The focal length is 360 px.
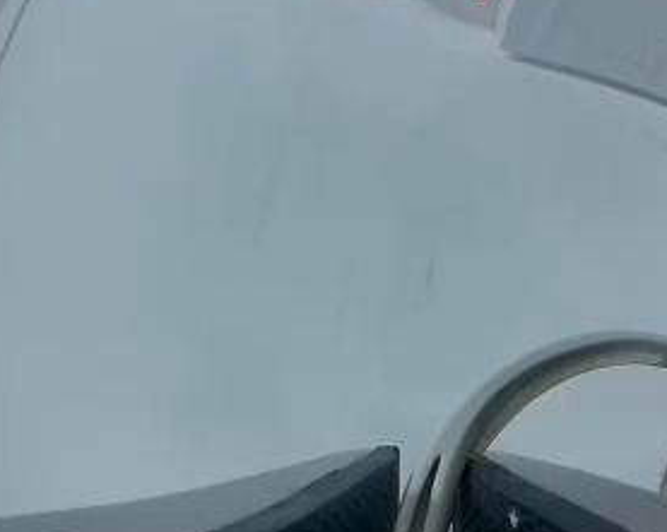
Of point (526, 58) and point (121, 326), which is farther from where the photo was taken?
point (121, 326)

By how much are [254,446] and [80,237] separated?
1.702 ft

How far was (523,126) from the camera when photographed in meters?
0.531

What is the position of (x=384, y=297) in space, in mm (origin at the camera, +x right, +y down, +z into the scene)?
(78, 49, 561)

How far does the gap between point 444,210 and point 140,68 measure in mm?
667

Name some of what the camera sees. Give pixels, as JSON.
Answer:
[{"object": "handle", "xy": [598, 350]}]

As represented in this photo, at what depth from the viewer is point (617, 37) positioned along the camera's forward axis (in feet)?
1.242

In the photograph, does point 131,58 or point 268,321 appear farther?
point 131,58

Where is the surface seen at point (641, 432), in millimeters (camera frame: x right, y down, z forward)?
(517, 294, 452)

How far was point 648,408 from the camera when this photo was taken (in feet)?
1.483

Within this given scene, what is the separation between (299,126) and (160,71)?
0.333 metres

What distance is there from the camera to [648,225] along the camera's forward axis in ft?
1.558

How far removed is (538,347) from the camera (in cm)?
50.5

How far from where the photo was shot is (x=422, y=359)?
21.36 inches

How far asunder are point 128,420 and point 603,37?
1.032 metres

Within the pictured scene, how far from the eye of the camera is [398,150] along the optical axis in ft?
1.875

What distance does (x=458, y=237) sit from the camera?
0.543m
